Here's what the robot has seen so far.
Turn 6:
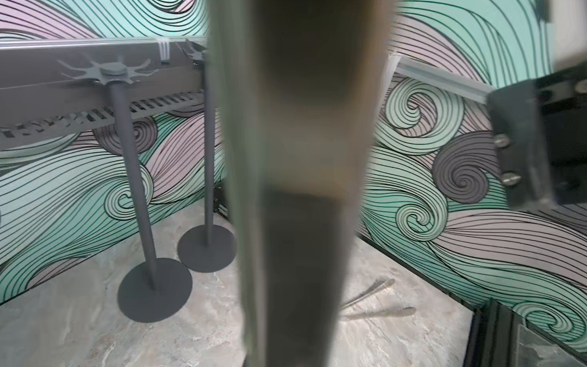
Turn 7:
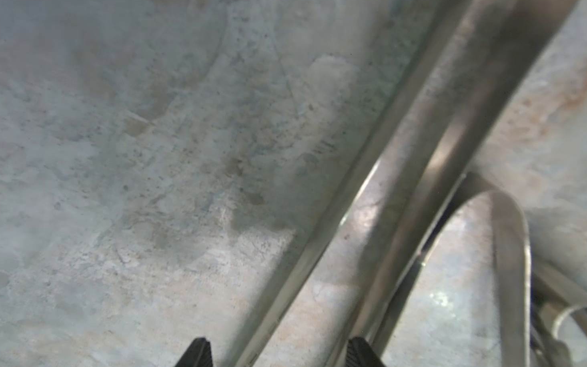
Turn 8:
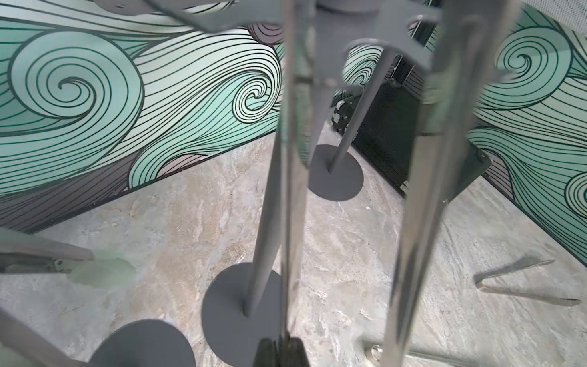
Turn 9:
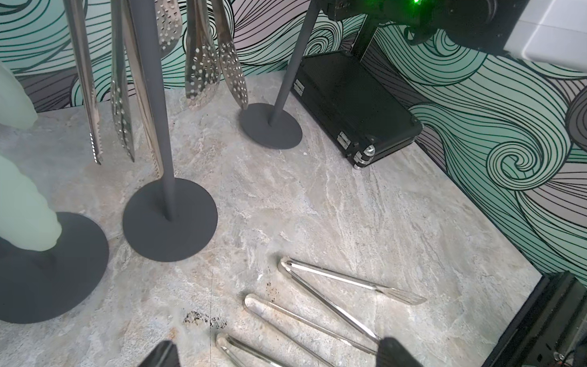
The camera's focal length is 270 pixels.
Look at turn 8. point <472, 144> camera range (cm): 62
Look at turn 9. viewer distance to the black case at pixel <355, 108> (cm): 62
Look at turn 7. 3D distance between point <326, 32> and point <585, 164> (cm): 9
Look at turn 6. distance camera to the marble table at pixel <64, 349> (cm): 42
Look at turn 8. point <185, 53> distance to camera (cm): 40
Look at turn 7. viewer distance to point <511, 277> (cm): 11
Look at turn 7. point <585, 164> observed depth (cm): 9
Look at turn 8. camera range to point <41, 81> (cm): 31
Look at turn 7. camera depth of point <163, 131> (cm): 9
